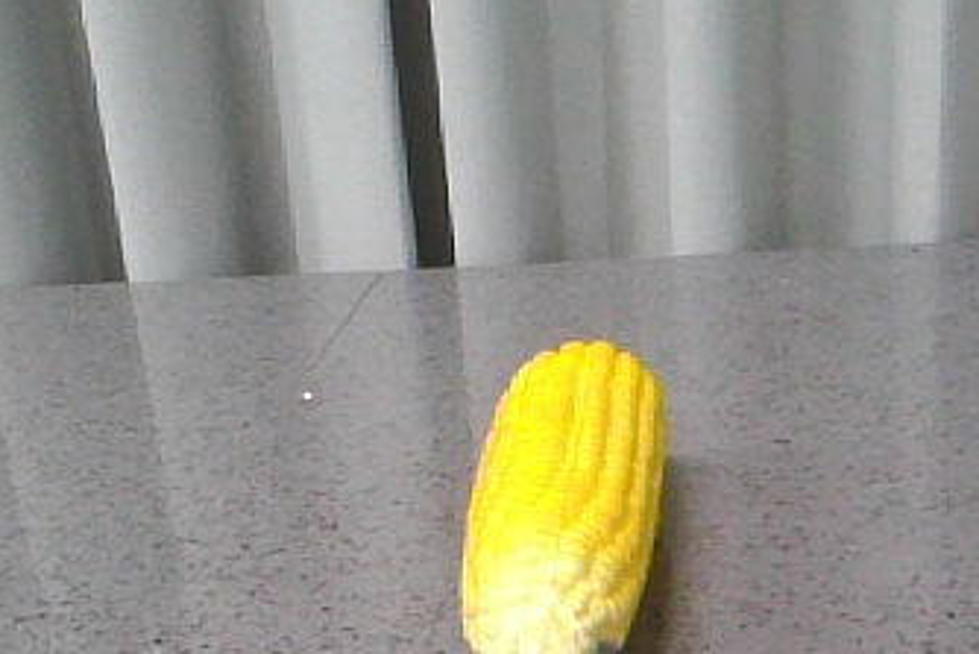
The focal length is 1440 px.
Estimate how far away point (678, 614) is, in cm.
37.2
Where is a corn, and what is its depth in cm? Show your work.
Location: (567, 494)
Endpoints: (469, 517), (652, 543)
Size in pixels = sqrt((652 - 469)**2 + (543 - 517)**2) = 185 px
Real size ~ 4.4 cm
Depth = focal length * real size / size in pixels = 1440 * 4.4 / 185 = 34.2 cm
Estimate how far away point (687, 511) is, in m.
0.434
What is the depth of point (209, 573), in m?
0.413
